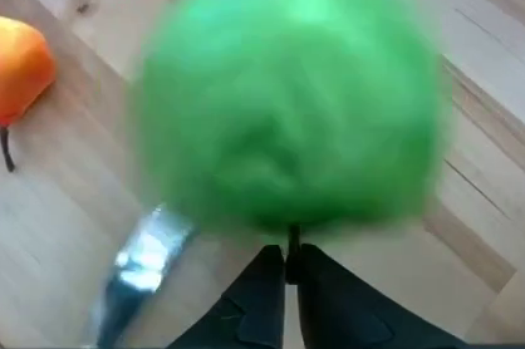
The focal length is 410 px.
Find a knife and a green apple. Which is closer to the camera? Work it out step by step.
Knife: at (138, 269), depth: about 13.9 cm
Green apple: at (289, 103), depth: about 9.9 cm
Comparison: 9.9 < 13.9
Closer to the camera: green apple
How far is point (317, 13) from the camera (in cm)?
10.7
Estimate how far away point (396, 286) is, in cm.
14.2
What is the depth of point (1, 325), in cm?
13.8
